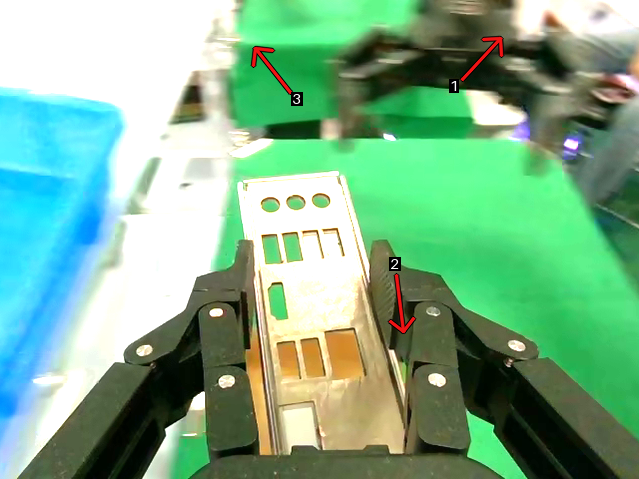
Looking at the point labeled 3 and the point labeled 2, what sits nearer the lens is the point labeled 2.
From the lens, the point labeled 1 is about 27.9 cm away.
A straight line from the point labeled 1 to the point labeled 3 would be 99.7 cm long.
